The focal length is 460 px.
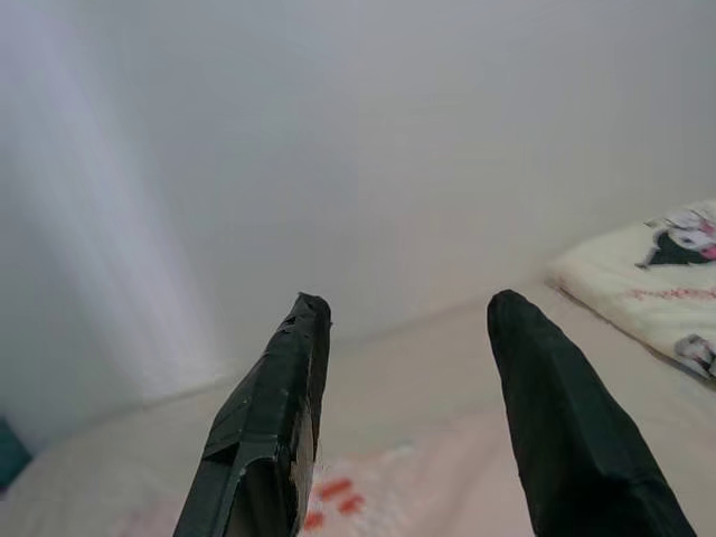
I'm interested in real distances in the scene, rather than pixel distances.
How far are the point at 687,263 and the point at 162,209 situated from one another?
3.405ft

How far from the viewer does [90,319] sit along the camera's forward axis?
96.1 centimetres

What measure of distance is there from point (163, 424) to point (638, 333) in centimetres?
94.0

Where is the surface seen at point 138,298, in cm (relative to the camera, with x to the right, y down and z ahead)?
(-47.1, 6.2, 96.6)

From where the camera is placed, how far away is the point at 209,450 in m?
0.065

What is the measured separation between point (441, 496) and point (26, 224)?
914mm

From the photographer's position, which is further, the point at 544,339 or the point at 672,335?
the point at 672,335

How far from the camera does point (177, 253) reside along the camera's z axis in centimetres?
95.2

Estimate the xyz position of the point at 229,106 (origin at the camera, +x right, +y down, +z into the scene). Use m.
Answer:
(-0.253, -0.313, 0.883)

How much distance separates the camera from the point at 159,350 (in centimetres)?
100.3

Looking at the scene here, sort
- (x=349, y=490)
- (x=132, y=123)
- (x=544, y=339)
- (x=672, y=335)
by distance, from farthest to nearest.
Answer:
1. (x=132, y=123)
2. (x=672, y=335)
3. (x=349, y=490)
4. (x=544, y=339)

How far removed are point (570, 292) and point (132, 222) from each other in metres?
0.918

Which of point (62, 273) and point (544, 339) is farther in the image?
point (62, 273)

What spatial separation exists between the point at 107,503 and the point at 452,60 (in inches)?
41.40

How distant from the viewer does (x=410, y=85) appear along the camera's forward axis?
2.994 feet

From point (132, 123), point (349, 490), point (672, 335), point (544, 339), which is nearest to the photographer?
point (544, 339)

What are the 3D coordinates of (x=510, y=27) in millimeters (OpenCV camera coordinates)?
(298, -481, 906)

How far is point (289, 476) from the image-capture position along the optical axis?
0.212ft

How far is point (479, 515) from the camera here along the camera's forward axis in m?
0.414

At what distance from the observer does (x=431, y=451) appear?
0.502 meters

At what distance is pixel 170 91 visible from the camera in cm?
86.3

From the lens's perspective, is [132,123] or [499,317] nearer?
[499,317]

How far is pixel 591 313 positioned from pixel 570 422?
949mm
